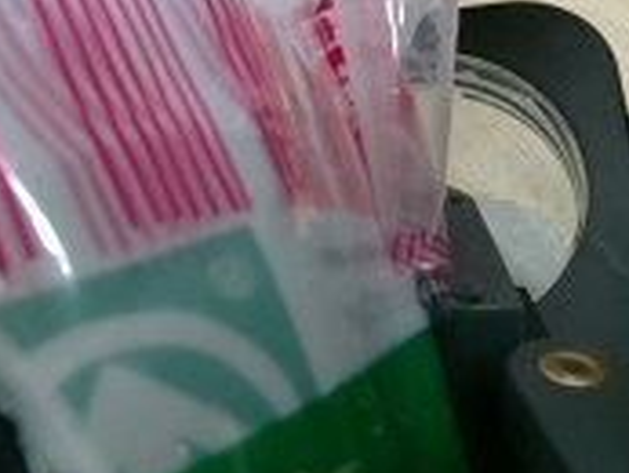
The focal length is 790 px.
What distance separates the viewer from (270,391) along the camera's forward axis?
0.06 m

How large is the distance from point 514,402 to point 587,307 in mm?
52

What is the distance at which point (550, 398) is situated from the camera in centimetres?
6.9

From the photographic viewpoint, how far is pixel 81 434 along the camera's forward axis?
54 millimetres

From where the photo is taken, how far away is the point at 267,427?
0.06m

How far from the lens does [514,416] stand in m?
0.07

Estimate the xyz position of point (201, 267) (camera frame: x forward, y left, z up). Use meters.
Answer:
(0.060, 0.009, -0.002)

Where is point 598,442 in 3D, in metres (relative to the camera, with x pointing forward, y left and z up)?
(0.064, -0.023, -0.016)

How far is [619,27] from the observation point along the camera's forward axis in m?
0.23

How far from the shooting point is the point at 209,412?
5.9cm

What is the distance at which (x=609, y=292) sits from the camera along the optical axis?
11.9 centimetres

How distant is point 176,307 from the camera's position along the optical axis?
0.192 feet

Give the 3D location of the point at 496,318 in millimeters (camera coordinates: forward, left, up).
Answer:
(82, -19, -8)

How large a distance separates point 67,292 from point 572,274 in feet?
0.29
